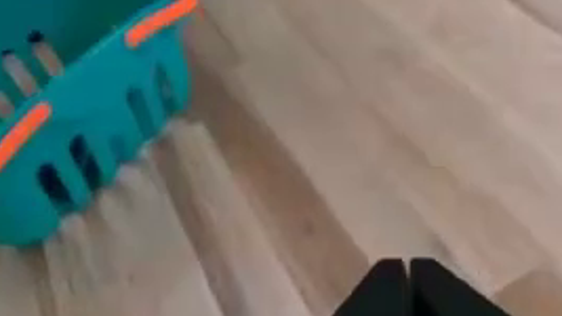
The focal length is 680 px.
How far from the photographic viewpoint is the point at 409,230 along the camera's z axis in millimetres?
405

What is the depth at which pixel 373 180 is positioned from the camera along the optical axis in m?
0.44

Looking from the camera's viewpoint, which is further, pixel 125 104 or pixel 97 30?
pixel 97 30

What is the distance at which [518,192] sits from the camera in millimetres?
406

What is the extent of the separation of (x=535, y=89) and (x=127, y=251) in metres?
0.30

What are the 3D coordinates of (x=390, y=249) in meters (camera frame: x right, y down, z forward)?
(0.066, 0.054, 0.399)

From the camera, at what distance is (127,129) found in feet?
1.60

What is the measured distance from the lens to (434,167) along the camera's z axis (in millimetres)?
436

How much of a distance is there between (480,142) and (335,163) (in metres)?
0.10

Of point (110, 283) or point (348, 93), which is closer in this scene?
point (110, 283)

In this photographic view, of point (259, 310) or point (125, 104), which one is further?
point (125, 104)

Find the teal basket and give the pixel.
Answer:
(9, 106)

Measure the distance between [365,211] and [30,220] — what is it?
212 mm

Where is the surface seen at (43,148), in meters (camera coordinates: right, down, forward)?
(-0.142, -0.005, 0.426)

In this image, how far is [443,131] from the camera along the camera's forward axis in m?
0.46

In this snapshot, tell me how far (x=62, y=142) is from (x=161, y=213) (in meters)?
0.08

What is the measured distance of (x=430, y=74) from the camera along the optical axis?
506 mm

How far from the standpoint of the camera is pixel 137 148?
506 millimetres
